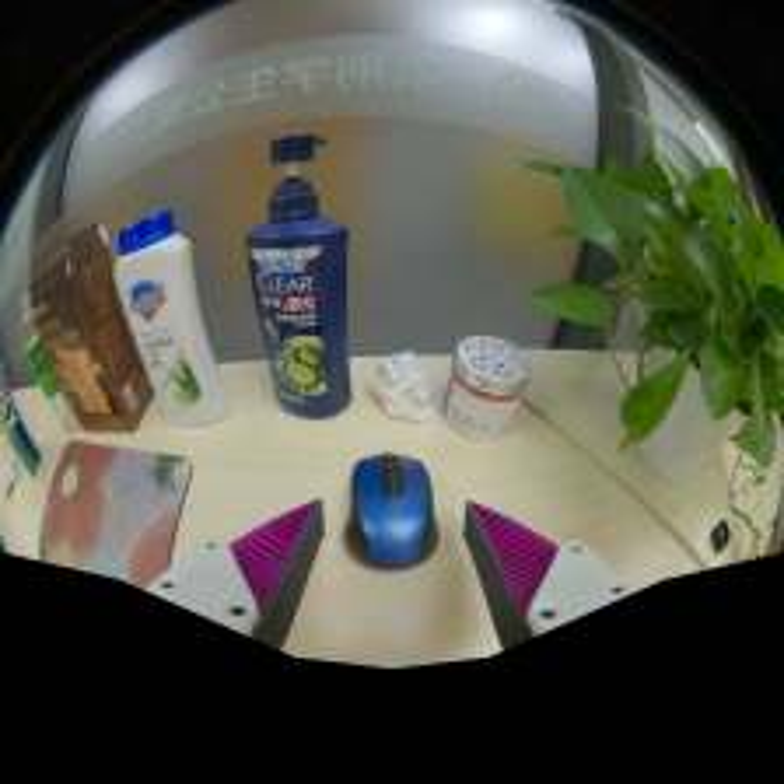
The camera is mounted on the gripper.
### To touch the white bottle seen at <152, 271> and then the blue bottle seen at <299, 260>, should the gripper travel to the left or right? Format: JSON
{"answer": "right"}

### A horizontal line sweeps down the photo from the top edge. Which of the small dark mouse seen at <393, 523> or the blue bottle seen at <299, 260> does it touch first? Format: JSON
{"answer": "the blue bottle"}

### If the wrist camera were aimed at the white bottle seen at <152, 271>, which way should it pan to aim at the blue bottle seen at <299, 260>, right or left? Format: JSON
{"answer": "right"}

